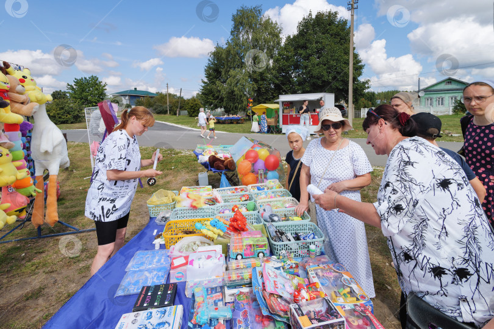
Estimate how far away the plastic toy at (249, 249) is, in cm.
182.8
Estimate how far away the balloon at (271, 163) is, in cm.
417.6
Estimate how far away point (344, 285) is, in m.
1.484
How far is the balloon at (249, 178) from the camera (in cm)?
416.0
